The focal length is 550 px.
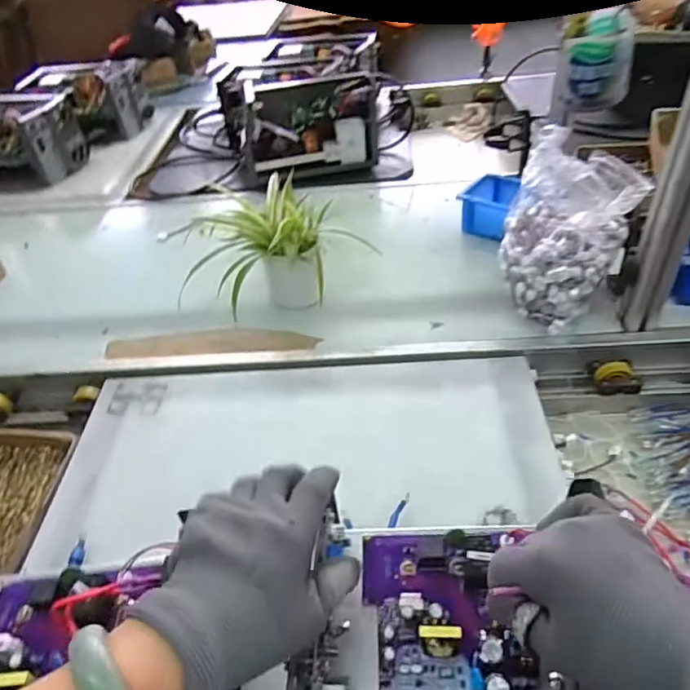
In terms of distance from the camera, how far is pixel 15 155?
4.272 feet

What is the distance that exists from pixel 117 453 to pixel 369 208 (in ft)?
2.123

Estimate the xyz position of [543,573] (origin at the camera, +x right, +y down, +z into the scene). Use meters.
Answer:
(0.108, 0.125, 0.297)

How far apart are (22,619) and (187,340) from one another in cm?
45.3

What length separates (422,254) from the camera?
3.031 ft

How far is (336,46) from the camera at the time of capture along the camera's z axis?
1.426m

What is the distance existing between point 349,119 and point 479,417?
0.726 metres

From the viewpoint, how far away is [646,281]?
0.695 metres

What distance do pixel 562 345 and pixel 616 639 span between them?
53.4 cm

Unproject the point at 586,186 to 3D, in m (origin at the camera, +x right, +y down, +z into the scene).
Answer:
(0.321, -0.211, 0.725)

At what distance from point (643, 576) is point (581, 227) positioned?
0.513m

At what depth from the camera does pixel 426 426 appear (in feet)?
2.228

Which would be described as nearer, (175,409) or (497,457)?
(497,457)

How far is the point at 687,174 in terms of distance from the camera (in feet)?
1.967

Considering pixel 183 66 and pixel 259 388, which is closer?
pixel 259 388

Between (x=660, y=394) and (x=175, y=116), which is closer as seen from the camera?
(x=660, y=394)

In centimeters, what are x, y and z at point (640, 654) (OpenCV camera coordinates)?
(13.9, 14.6, 25.7)

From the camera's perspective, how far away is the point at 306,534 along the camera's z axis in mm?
319

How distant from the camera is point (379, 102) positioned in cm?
148.7

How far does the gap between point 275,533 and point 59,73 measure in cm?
161.6

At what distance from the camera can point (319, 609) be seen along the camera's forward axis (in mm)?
306

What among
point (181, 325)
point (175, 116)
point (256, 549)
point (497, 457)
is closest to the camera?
point (256, 549)

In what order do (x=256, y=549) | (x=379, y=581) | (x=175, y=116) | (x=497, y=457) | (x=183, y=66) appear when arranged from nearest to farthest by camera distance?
(x=256, y=549) < (x=379, y=581) < (x=497, y=457) < (x=175, y=116) < (x=183, y=66)
